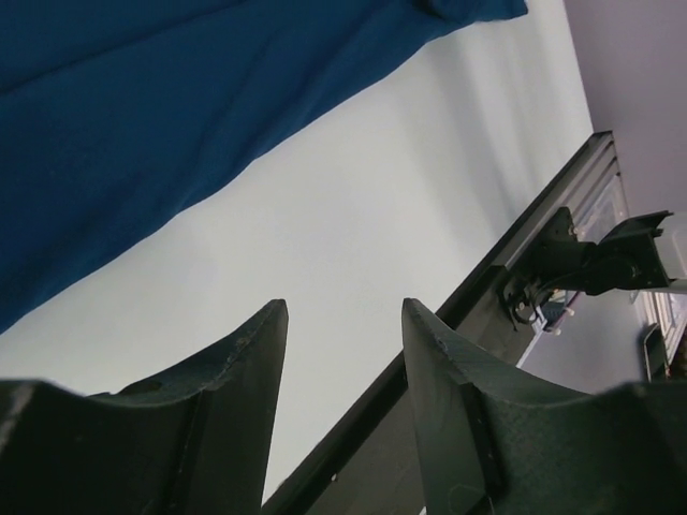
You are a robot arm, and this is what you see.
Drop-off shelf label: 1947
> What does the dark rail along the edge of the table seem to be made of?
Metal
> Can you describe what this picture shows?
A robot gripper's two dark fingers point over a white tabletop partly covered by fabric, with black equipment mounted along the table's edge and some clutter beyond it.
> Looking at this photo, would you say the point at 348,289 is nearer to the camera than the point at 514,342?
yes
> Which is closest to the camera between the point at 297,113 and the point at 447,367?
point at 447,367
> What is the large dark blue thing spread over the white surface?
A piece of cloth
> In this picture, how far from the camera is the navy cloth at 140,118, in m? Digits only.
0.254
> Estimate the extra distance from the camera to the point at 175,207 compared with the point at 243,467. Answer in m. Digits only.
0.174
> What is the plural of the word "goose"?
Geese
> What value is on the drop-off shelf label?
1947
